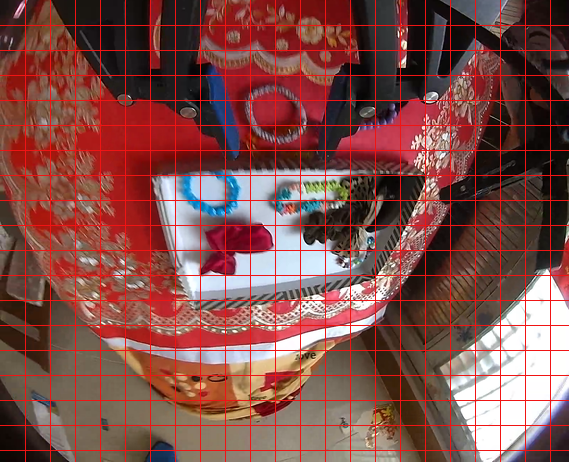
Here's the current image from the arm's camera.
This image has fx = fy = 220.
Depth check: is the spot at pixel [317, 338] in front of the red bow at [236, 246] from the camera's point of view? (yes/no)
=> no
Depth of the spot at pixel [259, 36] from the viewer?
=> roughly 15.0 cm
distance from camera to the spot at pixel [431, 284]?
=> roughly 55.6 cm
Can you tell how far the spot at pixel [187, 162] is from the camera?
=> roughly 19.1 cm
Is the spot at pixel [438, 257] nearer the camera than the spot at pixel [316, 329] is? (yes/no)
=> no
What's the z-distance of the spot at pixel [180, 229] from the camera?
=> roughly 24.3 cm
